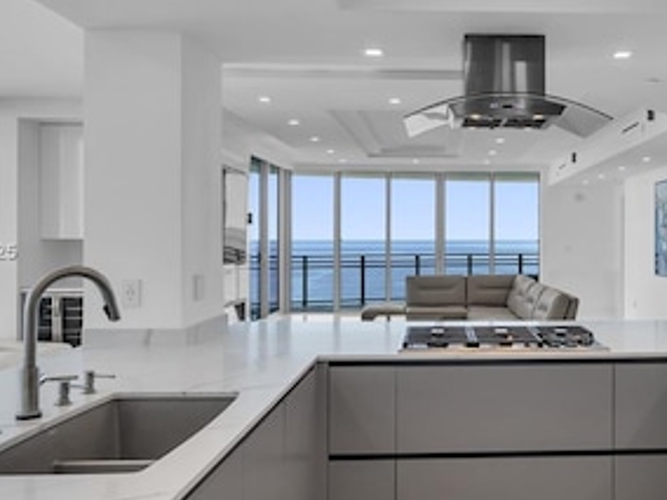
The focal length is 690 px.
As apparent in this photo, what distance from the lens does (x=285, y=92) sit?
5.22 meters

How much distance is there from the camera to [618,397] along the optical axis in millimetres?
2600

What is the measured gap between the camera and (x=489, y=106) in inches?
114

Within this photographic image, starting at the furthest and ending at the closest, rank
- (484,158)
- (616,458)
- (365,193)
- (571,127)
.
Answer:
(365,193) > (484,158) > (571,127) > (616,458)

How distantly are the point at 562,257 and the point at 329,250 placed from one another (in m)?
3.84

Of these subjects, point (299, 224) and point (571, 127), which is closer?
point (571, 127)

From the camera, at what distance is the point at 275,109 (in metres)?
5.97

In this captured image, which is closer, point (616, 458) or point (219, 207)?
point (616, 458)

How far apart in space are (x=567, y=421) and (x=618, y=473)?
0.30 metres

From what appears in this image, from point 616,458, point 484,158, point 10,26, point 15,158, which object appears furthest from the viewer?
point 484,158

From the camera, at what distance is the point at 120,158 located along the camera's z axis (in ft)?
10.6

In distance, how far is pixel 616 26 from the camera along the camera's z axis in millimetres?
2784

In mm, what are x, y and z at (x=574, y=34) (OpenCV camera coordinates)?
(1066, -957, 2909)

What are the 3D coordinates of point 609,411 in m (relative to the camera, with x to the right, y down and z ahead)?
(1.11, 0.65, 2.61)

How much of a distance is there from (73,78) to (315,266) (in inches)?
217

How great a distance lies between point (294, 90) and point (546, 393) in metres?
3.19

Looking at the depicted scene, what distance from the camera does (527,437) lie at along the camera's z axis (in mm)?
2657

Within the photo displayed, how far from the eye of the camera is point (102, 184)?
322 cm

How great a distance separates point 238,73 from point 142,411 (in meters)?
2.82

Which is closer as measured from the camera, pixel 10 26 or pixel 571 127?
pixel 571 127

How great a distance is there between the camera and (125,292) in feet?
10.5

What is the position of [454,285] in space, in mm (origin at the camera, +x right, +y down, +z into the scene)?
(1552, 443, 8555)

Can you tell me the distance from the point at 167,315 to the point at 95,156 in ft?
2.47
